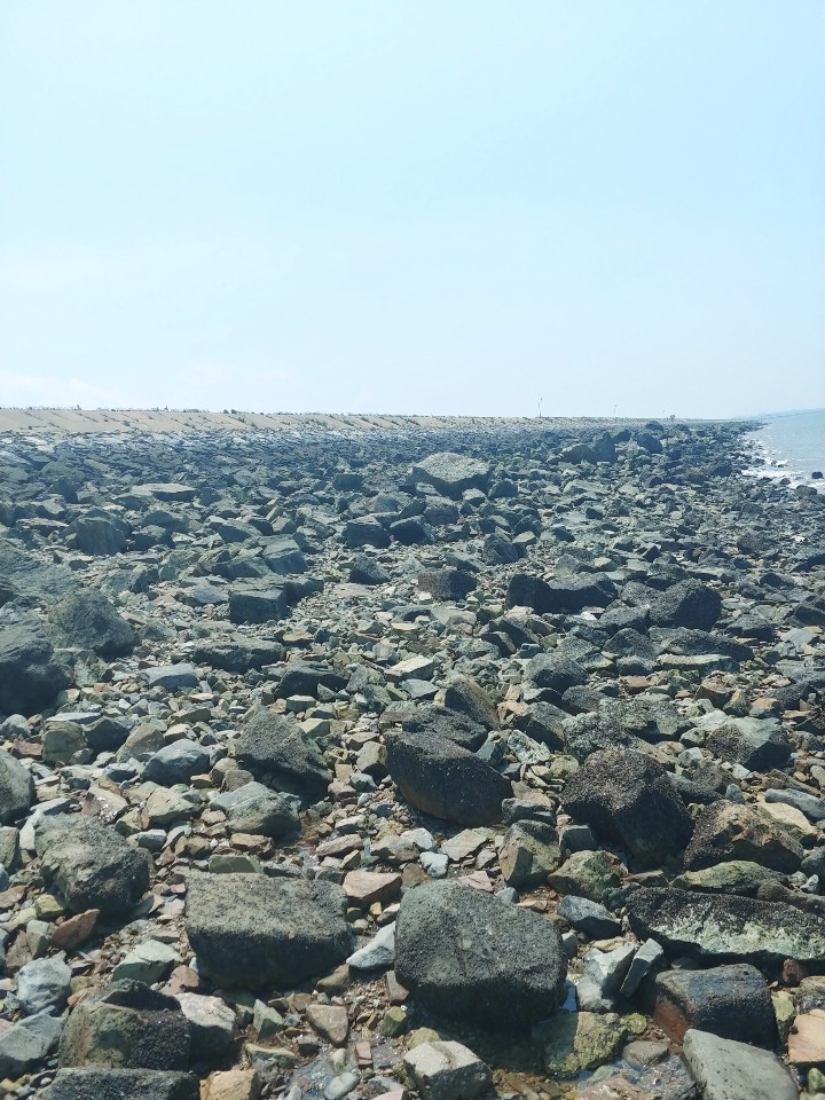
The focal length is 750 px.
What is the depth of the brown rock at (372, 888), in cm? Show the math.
Endpoints: (342, 885), (399, 890)
Physical size ≈ 32.8 cm
Apparent size = √((399 - 342)² + (890 - 885)²) = 57 px
Depth = focal length · physical size / apparent size = 750 · 32.8 / 57 = 431.6 cm
